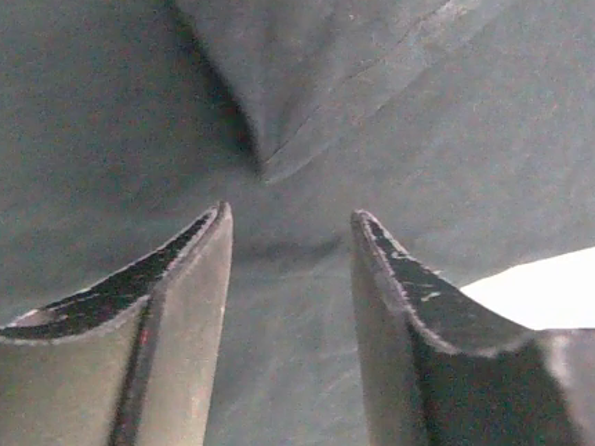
Operator: distance from fingertips to the black cloth at (476, 32)? Answer in a sentence.
Robot: The gap between the jaw tips and the black cloth at (476, 32) is about 10.7 cm.
